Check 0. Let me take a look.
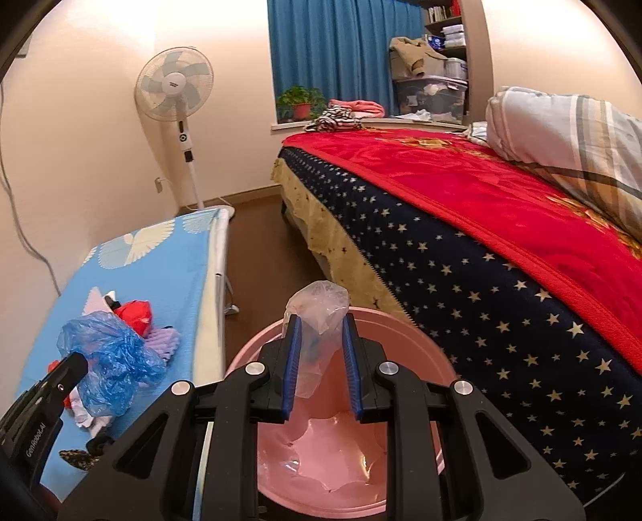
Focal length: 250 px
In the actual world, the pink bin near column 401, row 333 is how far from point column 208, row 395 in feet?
1 foot.

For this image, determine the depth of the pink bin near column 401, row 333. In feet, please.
1 foot.

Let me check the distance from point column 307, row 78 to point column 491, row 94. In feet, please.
6 feet.

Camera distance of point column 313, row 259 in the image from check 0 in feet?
3 feet.

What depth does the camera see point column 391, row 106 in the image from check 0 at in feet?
7 feet.

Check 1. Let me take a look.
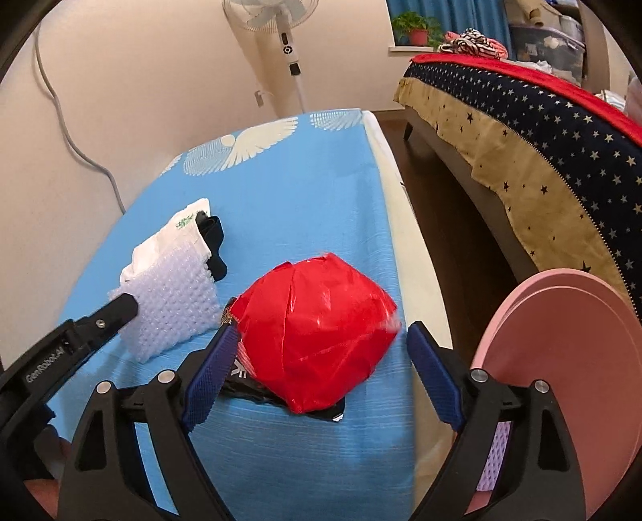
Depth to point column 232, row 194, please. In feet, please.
1 foot.

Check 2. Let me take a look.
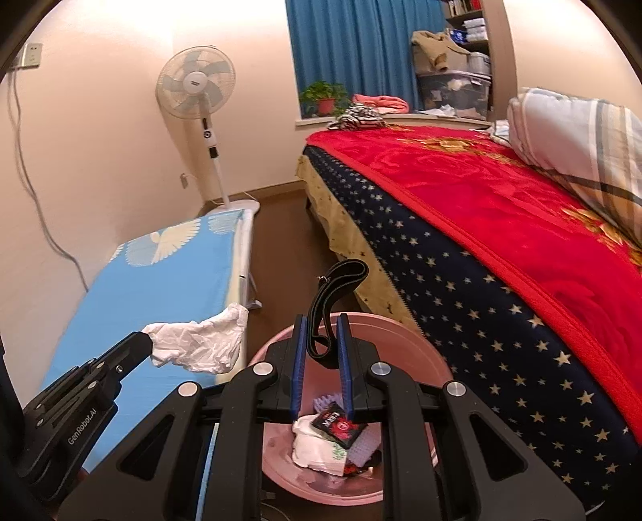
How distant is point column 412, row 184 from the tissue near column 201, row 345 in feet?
1 foot.

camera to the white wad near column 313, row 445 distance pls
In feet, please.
1 foot.

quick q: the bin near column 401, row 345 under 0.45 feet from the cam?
No.

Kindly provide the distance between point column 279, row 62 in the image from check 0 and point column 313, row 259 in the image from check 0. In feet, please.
6 feet.

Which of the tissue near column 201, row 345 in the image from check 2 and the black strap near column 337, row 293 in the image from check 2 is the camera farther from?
The tissue.

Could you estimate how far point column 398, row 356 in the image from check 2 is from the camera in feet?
1 foot.

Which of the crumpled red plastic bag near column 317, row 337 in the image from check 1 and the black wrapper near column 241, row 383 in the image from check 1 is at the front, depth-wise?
The crumpled red plastic bag.

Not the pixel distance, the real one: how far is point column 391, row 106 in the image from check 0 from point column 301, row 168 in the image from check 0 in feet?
7 feet.

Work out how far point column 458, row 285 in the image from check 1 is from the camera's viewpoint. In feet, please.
2 feet.

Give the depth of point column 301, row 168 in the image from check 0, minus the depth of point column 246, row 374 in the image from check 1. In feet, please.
2 feet.

